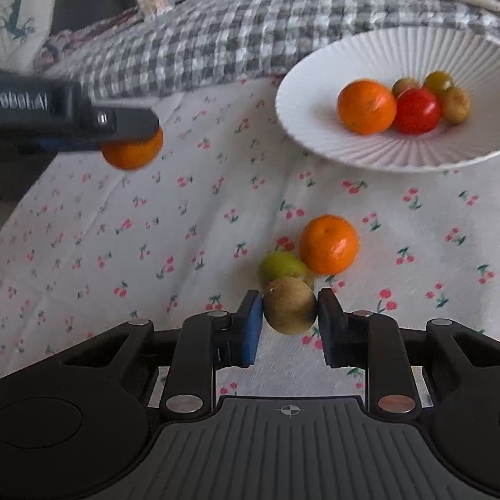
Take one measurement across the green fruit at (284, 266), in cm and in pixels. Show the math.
Actual size ~ 2.7 cm
Endpoints: (258, 269), (304, 264)
Apparent size = sqrt((304 - 258)**2 + (269 - 264)**2) = 46 px
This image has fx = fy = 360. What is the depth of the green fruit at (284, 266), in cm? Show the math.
Depth = focal length * actual size / apparent size = 360 * 2.7 / 46 = 21.1 cm
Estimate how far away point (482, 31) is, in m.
0.301
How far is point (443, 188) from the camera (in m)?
0.233
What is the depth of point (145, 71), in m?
0.446
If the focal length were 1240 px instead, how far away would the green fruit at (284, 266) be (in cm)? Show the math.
Depth = focal length * actual size / apparent size = 1240 * 2.7 / 46 = 72.8 cm
